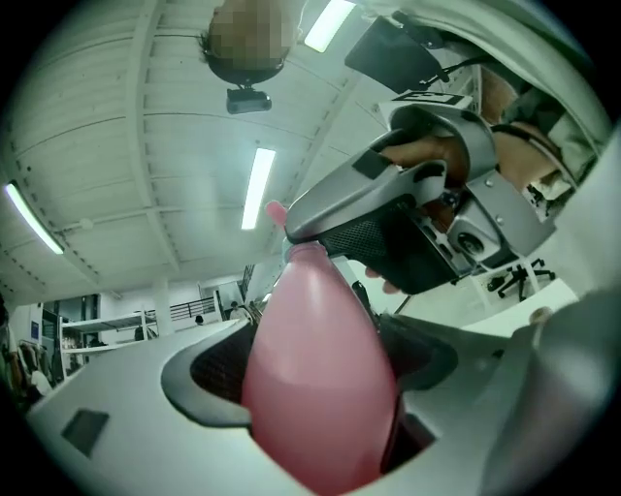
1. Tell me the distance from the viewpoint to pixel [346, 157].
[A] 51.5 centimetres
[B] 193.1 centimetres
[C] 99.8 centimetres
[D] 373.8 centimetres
B
